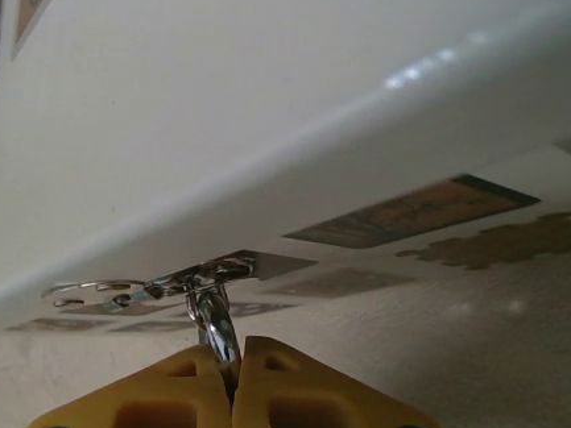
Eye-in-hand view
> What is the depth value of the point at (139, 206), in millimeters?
57mm
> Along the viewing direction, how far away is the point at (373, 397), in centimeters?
8cm
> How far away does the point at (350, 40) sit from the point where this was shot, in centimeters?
4cm
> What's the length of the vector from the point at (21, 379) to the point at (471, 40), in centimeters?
33cm
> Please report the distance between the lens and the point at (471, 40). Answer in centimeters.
3cm
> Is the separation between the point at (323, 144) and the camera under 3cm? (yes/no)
no
